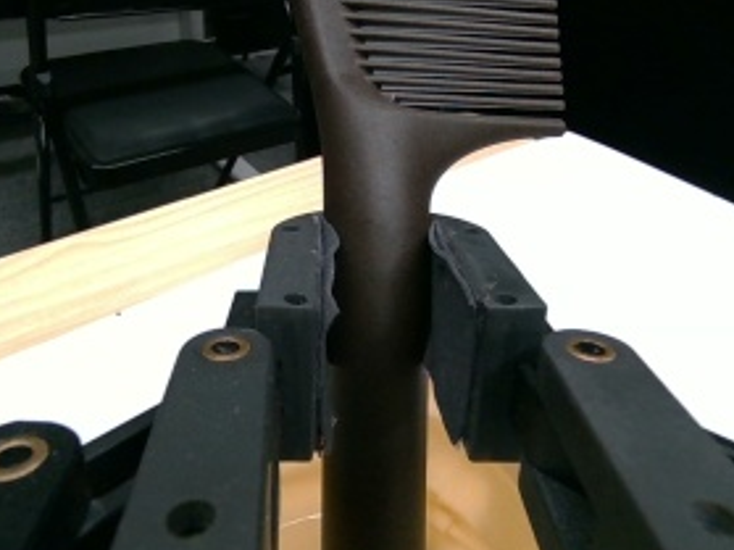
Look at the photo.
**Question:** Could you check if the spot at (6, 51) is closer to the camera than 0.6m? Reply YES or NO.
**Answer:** NO.

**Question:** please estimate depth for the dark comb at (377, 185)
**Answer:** Roughly 0.10m.

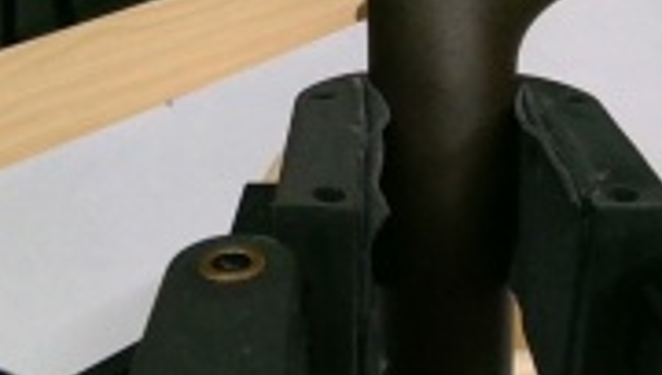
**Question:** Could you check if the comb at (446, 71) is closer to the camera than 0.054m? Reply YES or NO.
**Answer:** NO.

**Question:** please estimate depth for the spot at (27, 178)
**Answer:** Roughly 0.31m.

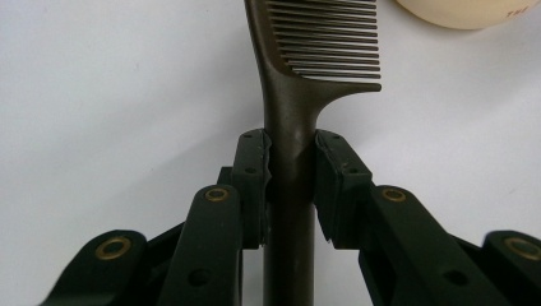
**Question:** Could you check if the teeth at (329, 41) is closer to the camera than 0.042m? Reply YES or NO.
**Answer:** NO.

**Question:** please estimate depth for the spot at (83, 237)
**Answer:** Roughly 0.13m.

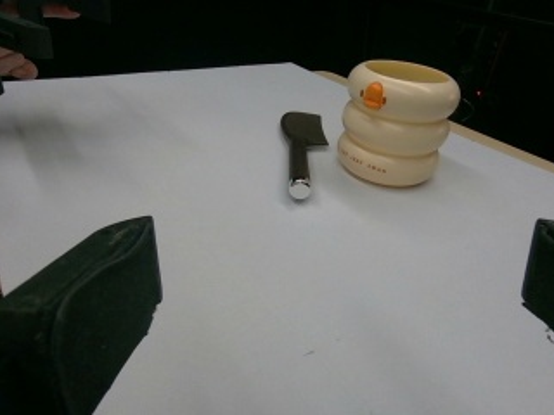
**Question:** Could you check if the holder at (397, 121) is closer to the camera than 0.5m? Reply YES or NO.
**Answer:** YES.

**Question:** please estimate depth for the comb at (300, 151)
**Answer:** Roughly 0.37m.

